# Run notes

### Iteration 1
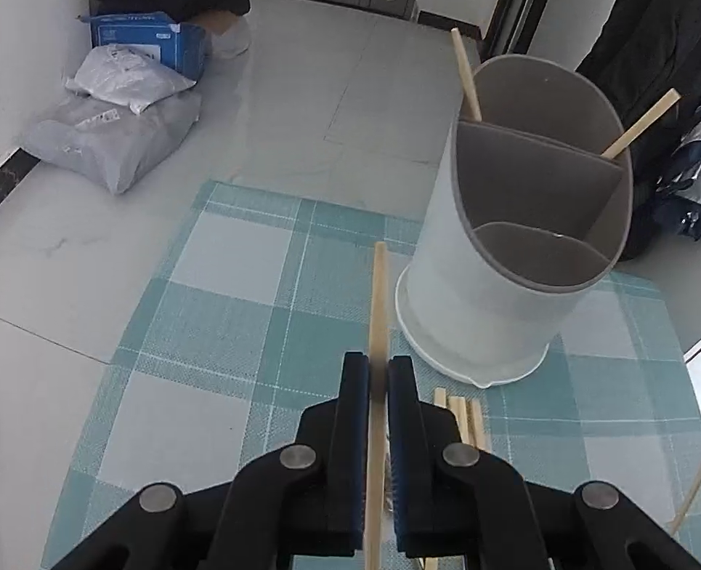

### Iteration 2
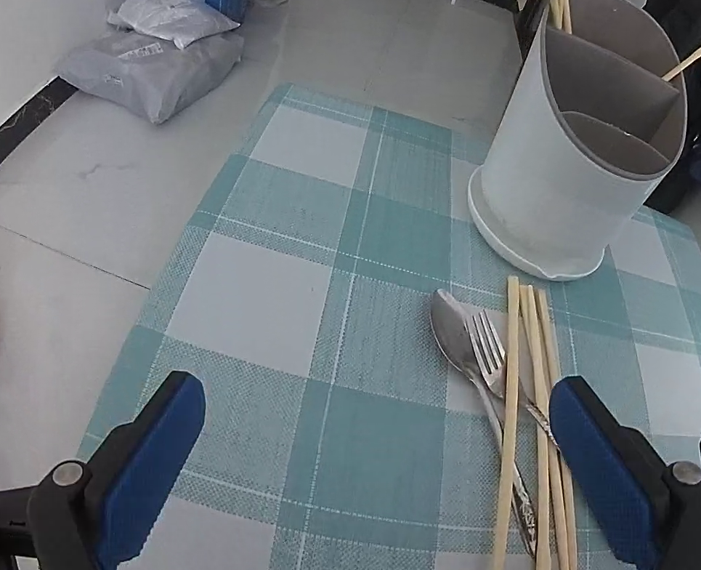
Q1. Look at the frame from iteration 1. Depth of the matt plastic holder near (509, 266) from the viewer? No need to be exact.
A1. 21 centimetres


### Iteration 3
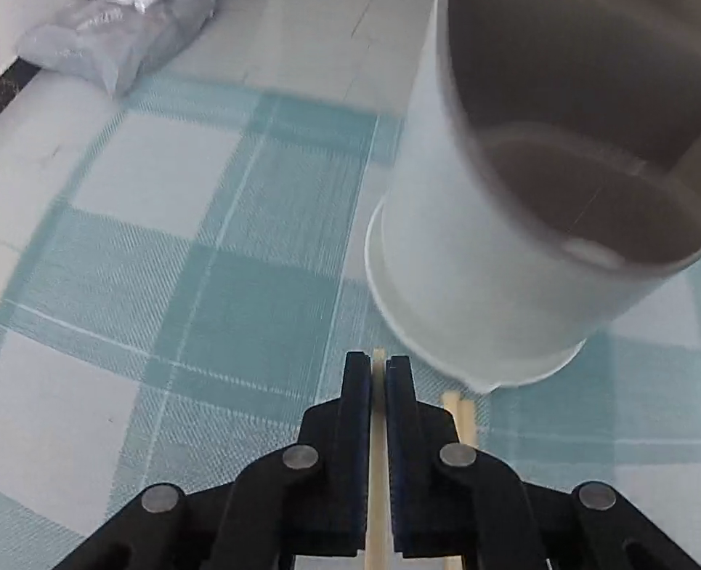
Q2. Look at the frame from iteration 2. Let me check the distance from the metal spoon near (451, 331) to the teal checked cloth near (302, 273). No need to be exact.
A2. 9 centimetres

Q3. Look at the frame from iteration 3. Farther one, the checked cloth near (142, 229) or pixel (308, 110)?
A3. pixel (308, 110)

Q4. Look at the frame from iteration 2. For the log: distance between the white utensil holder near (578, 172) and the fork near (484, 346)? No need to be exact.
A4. 11 centimetres

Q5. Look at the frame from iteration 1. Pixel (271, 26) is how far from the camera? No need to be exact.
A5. 173 centimetres

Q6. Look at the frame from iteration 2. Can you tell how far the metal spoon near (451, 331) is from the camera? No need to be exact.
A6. 24 centimetres

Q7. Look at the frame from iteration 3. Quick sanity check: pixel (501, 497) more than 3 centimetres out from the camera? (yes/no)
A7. yes

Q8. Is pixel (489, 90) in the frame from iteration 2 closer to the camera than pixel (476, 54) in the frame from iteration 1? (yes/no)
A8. yes

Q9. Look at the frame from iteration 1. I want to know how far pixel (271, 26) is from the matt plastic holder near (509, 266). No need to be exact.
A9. 194 centimetres

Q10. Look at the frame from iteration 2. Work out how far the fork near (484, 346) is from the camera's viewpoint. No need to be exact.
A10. 24 centimetres

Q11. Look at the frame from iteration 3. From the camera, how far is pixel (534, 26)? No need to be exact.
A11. 11 centimetres

